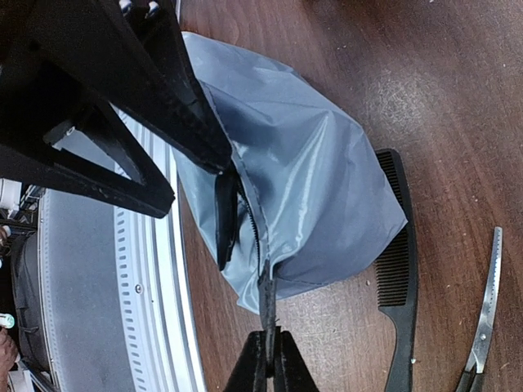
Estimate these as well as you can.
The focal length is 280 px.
In a depth map from this camera where larger values mean farther, would the black comb at (396, 265) have a smaller value than the grey pouch at (320, 212)? no
If a grasp were aimed at the exact centre of this view, on which side of the scissors at (471, 381) would the gripper close, right or left? left
Turn this photo upside down. Is the gripper then to the left or right of the scissors at (471, 381)? right
Would someone who claims the black comb at (396, 265) lies right of the image centre be mistaken? no
